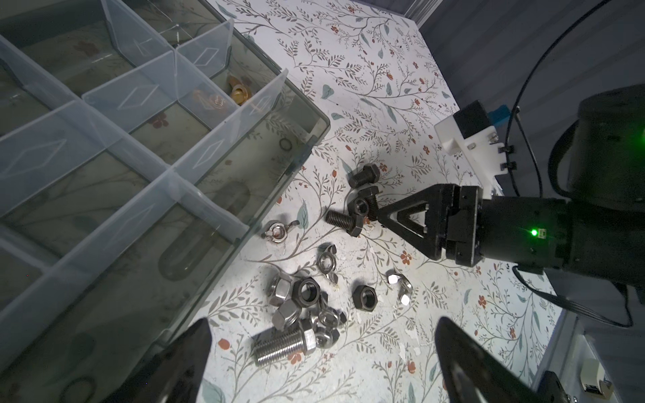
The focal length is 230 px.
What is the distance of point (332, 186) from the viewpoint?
0.919 ft

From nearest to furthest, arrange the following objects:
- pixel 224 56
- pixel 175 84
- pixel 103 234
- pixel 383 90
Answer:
pixel 103 234 < pixel 175 84 < pixel 224 56 < pixel 383 90

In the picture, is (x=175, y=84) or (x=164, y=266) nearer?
(x=164, y=266)

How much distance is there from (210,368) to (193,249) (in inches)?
3.38

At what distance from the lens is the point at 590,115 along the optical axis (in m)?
0.133

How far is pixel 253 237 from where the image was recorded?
0.215 metres

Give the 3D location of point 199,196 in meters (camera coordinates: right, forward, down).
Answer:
(-0.083, 0.153, -0.003)

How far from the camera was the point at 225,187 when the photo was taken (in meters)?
0.216

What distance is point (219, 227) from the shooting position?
0.620ft

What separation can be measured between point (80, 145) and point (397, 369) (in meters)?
0.334

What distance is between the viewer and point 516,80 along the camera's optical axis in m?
0.471

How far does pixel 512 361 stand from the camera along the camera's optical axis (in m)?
0.337

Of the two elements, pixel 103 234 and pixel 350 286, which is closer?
pixel 103 234

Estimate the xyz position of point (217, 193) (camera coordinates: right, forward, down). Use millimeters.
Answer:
(-97, 211, -6)

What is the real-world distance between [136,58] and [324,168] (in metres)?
0.203

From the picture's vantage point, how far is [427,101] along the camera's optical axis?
1.535 feet

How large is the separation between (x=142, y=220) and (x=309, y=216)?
0.146 meters

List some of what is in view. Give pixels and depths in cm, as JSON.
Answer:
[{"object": "silver nuts", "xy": [278, 295], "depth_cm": 18.8}]
